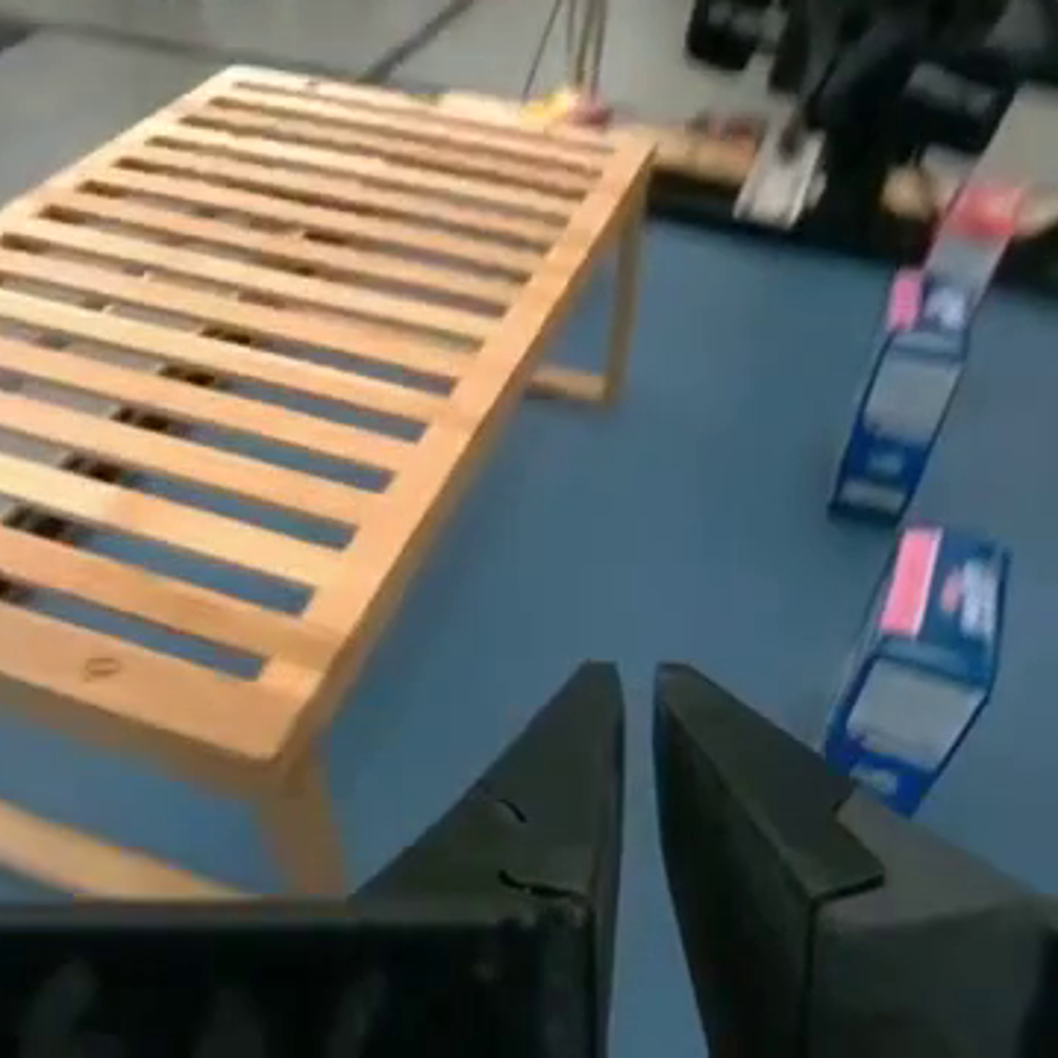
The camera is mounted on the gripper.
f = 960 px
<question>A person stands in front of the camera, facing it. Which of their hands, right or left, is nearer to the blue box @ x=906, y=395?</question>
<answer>left</answer>
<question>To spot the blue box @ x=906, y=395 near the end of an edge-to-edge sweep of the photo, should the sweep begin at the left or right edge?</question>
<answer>left</answer>
